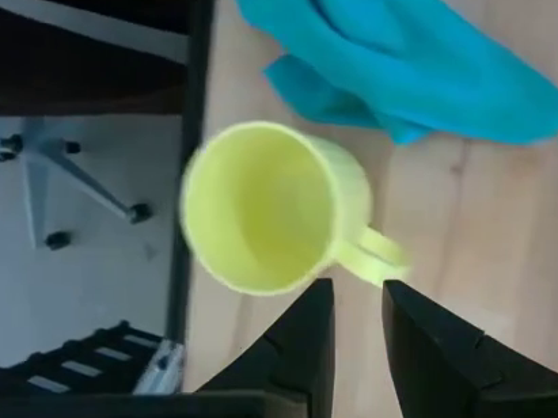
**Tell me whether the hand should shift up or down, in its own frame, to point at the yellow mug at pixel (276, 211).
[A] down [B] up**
A

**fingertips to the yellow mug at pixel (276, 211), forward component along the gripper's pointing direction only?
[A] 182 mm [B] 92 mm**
A

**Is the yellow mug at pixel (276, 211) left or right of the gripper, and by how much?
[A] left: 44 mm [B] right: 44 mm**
A

